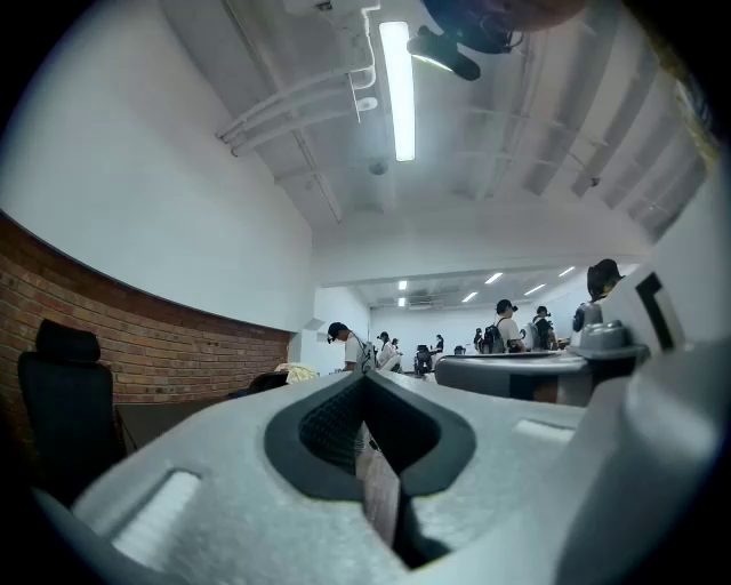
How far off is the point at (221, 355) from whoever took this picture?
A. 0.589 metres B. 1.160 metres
B
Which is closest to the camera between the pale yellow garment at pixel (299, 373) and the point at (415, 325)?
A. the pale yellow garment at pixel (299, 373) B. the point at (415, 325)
A
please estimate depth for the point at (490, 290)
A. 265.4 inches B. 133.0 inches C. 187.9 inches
C
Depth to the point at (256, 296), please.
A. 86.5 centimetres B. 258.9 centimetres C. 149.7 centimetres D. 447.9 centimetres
C
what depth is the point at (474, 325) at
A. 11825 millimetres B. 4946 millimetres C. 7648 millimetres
B
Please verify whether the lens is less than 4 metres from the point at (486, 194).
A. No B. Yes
B
